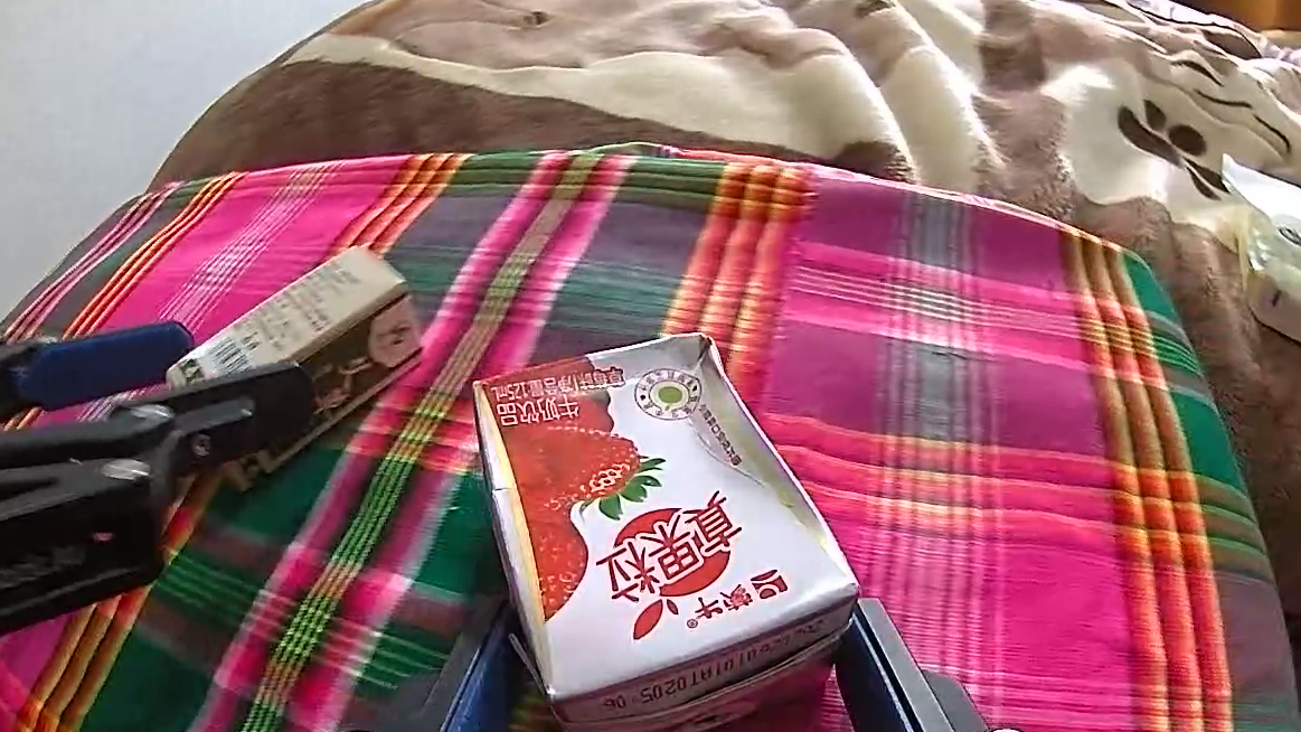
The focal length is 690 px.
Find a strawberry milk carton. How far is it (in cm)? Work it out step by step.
Location: (672, 562)
Opposite edges: (508, 574), (810, 502)
Size in pixels = √((810 − 508)² + (574 − 502)²) = 310 px
Real size ≈ 5.0 cm
Depth = focal length × real size ÷ size in pixels = 690 × 5.0 ÷ 310 = 11.1 cm
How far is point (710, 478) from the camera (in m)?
0.117
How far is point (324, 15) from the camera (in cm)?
117.3
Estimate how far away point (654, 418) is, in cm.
12.9
